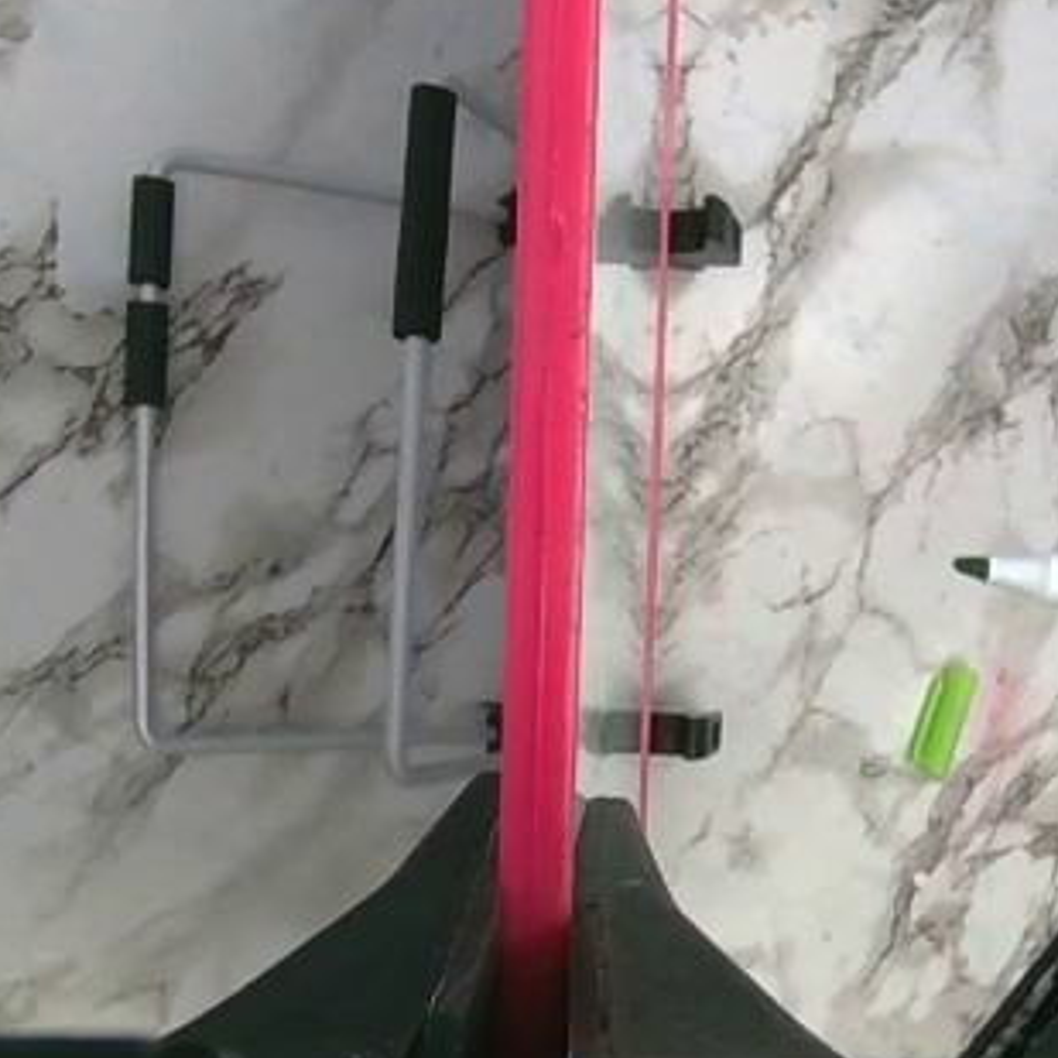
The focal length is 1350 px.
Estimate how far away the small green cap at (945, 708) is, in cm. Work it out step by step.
Physical size ≈ 4.2 cm
Endpoints: (925, 771), (960, 664)
Apparent size = √((960 - 925)² + (771 - 664)²) = 113 px
Depth = focal length × physical size / apparent size = 1350 × 4.2 / 113 = 50.2 cm
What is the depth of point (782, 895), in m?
0.468
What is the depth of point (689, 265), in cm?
41.6
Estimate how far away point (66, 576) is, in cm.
34.0
